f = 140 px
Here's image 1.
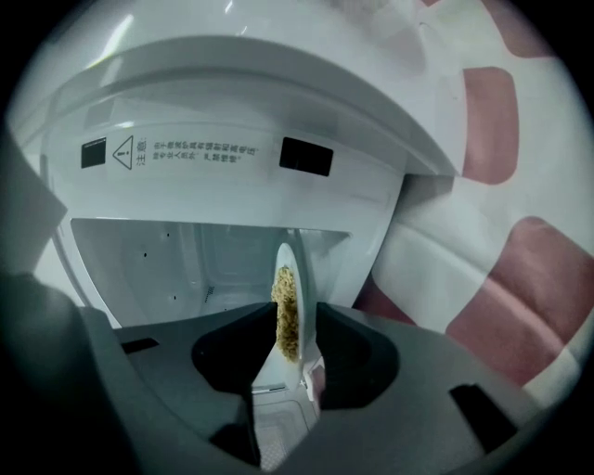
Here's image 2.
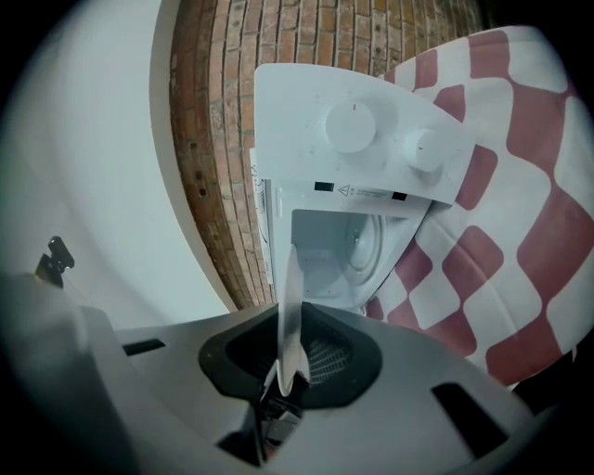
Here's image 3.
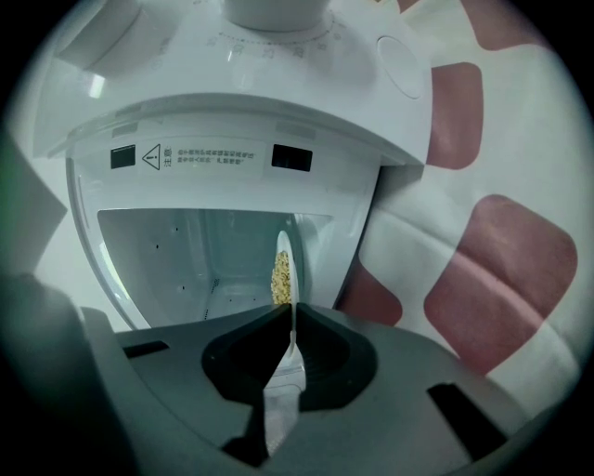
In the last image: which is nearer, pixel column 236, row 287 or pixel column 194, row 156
pixel column 194, row 156
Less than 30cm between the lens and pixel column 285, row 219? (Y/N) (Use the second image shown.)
Y
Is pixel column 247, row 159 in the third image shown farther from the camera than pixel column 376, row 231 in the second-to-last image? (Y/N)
N
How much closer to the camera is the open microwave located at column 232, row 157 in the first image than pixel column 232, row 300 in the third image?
29.7cm
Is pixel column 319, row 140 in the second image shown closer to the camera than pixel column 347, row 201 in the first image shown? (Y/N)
N
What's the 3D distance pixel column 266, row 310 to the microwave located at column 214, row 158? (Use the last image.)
9.8cm
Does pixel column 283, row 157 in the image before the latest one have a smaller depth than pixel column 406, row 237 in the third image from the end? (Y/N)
N
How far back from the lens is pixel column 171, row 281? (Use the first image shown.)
21.1cm
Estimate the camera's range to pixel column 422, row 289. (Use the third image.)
6.5cm
